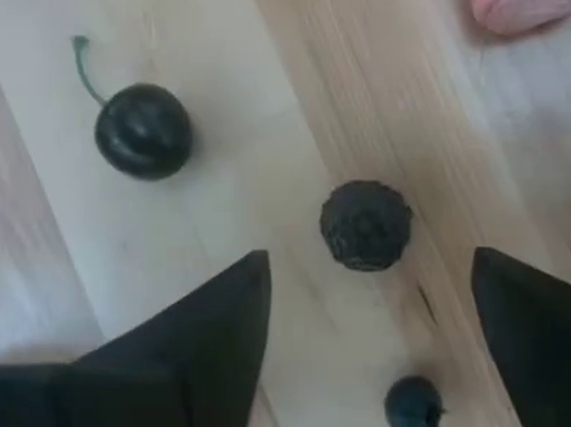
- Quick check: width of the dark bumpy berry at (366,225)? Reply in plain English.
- The dark bumpy berry at (366,225) is approximately 2.3cm in width.
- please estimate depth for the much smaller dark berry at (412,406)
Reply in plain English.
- Relative to the camera, the much smaller dark berry at (412,406) sits at a depth of 11.7cm.
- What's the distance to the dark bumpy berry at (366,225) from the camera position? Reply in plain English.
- The dark bumpy berry at (366,225) has a depth from the camera of 11.3cm.
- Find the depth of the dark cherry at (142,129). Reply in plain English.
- From the viewpoint of this photo, the dark cherry at (142,129) is 11.9cm away.
